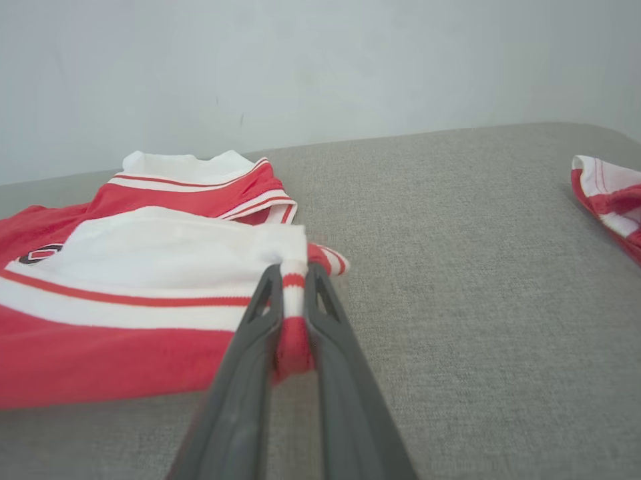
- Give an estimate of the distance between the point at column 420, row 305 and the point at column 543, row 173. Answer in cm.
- Approximately 19.3 centimeters.
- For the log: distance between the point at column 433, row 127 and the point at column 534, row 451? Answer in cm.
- I get 53.1 centimeters.
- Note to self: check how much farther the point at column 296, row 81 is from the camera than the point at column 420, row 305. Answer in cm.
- Roughly 35.6 centimeters farther from the camera.
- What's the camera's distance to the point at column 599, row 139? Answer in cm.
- It's 36.0 centimeters away.
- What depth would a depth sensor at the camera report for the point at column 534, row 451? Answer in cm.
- Estimated at 12.4 centimeters.
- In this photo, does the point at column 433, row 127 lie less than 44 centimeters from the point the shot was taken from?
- no
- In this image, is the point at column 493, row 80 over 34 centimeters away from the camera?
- yes
